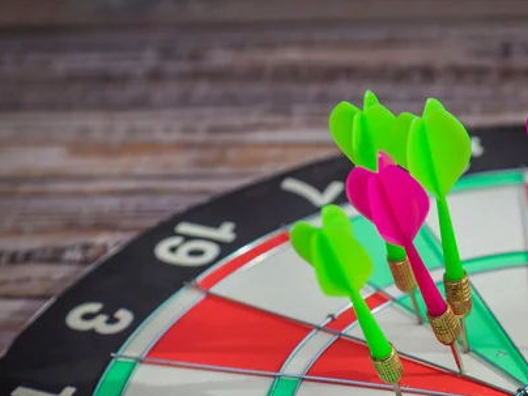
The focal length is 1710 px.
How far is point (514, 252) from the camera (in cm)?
70.4
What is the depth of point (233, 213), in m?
0.775
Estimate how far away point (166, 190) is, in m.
0.833
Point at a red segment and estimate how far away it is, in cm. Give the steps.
Location: (412, 374)
Edges: (318, 358), (511, 395)
Apparent size = √((511 - 318)² + (395 - 358)²) = 197 px
Actual size ≈ 7.5 cm
Distance from the camera = focal length × actual size / apparent size = 1710 × 7.5 / 197 = 65.1 cm
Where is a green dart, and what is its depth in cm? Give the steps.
Location: (439, 177)
Edges: (429, 98), (468, 349)
Apparent size = √((468 - 429)² + (349 - 98)²) = 254 px
Actual size ≈ 8.5 cm
Distance from the camera = focal length × actual size / apparent size = 1710 × 8.5 / 254 = 57.2 cm
